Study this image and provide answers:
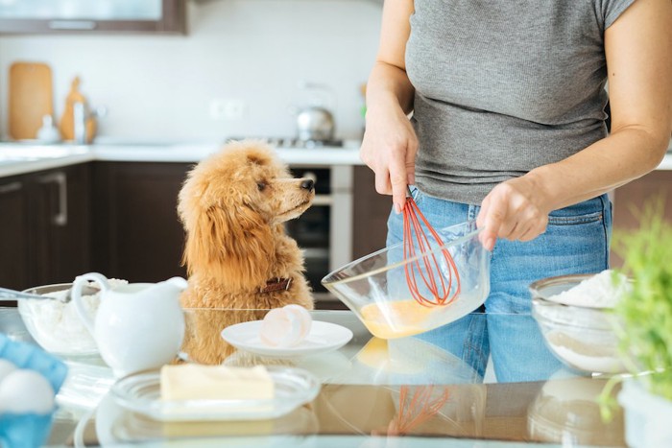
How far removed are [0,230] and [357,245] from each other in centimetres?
134

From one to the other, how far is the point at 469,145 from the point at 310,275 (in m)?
2.07

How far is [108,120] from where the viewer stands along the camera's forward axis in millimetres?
3799

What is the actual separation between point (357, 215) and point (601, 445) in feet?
8.47

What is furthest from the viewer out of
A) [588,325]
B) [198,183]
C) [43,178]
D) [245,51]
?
[245,51]

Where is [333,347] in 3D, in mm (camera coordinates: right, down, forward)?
(-3, 145, 947)

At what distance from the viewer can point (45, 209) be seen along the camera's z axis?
2988mm

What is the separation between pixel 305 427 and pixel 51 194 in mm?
2532

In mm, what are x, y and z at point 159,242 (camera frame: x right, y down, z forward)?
(-726, 75, 3346)

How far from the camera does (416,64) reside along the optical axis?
132 cm

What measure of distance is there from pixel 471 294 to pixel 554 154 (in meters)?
0.40

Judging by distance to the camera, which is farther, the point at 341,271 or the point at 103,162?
the point at 103,162

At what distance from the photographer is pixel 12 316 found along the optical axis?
1.11 meters

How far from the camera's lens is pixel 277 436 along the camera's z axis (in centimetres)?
70

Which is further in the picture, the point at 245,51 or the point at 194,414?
the point at 245,51

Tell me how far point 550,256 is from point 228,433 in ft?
2.45

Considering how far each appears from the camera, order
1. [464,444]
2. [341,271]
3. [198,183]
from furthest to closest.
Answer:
[198,183]
[341,271]
[464,444]

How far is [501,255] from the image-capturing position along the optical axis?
129cm

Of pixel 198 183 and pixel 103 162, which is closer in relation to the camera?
pixel 198 183

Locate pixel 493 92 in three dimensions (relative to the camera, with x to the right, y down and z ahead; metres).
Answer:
(0.25, -0.20, 1.26)

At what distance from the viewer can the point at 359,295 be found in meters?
0.94

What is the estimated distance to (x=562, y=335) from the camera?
84 cm

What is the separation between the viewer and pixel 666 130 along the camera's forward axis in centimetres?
117
